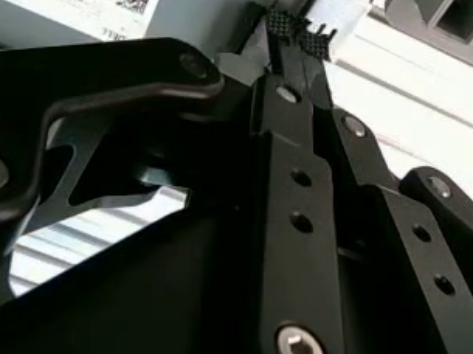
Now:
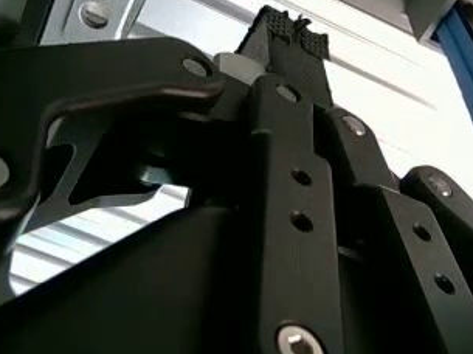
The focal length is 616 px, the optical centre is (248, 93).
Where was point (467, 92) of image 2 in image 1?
out of view
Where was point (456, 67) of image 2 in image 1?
out of view
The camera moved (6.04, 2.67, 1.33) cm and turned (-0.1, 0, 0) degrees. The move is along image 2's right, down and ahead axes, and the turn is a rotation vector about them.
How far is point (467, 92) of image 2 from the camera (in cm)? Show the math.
In image 1: out of view, so can't triangulate
Estimated depth: about 28.1 cm
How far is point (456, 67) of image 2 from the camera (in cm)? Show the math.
In image 1: out of view, so can't triangulate
Estimated depth: about 30.0 cm
